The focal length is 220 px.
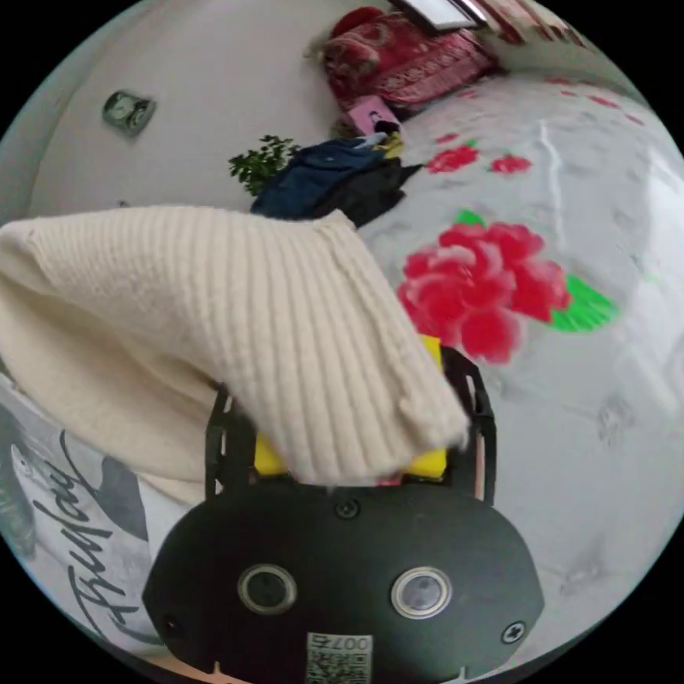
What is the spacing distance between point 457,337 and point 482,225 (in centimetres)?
15.8

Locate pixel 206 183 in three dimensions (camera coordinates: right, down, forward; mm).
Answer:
(-937, -1099, 1103)

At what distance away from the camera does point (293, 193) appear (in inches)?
21.53

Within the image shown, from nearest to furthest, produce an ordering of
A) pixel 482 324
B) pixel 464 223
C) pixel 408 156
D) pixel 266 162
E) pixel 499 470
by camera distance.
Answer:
1. pixel 499 470
2. pixel 482 324
3. pixel 464 223
4. pixel 408 156
5. pixel 266 162

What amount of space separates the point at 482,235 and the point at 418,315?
13.0 centimetres

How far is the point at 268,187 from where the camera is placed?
0.629 meters

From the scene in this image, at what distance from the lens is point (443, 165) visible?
338mm

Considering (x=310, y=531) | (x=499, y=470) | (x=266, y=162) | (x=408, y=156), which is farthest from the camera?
(x=266, y=162)

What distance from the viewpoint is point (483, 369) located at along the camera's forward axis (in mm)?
158

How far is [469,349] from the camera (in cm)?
17.4

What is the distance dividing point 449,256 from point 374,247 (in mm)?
150

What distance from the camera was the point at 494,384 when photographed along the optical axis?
5.78 inches

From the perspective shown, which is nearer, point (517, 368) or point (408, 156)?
point (517, 368)

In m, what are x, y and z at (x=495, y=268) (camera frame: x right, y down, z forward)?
(0.158, -0.075, 0.186)

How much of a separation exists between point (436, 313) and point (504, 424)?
0.126 metres

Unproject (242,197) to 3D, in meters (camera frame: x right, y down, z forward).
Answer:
(-0.693, -1.009, 1.248)

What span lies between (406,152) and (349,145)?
0.177 metres

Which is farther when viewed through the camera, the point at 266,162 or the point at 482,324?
the point at 266,162

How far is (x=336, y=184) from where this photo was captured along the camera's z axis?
19.09 inches

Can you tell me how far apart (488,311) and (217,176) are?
1.738 metres

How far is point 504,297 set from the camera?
0.553ft

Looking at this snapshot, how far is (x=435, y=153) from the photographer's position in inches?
14.98
